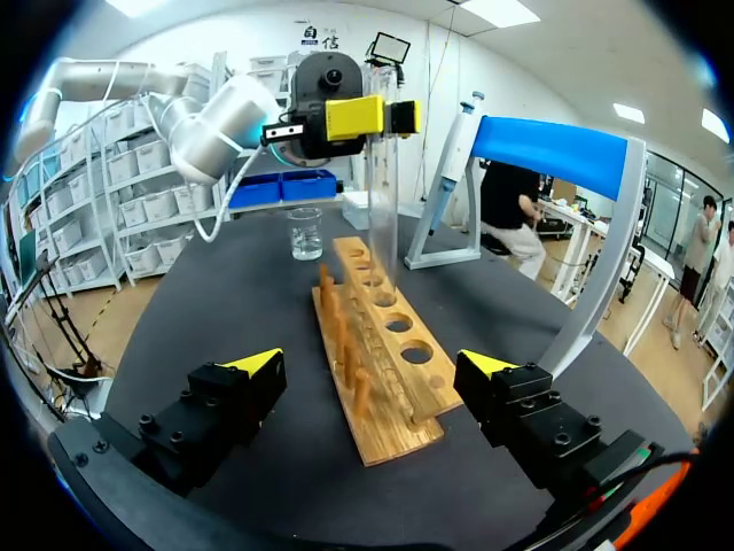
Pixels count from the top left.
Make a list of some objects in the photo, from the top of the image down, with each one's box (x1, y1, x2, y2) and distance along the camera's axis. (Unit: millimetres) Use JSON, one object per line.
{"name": "white storage bin", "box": [248, 69, 287, 94], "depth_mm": 1296}
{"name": "blue plastic bin", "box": [281, 170, 336, 201], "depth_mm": 1656}
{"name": "blue plastic bin", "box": [228, 173, 281, 209], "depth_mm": 1558}
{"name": "white storage bin", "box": [172, 183, 213, 215], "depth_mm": 1435}
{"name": "white storage bin", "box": [342, 191, 369, 231], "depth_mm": 551}
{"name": "glass beaker", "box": [287, 208, 322, 261], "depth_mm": 406}
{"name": "white storage bin", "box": [155, 235, 188, 265], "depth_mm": 1514}

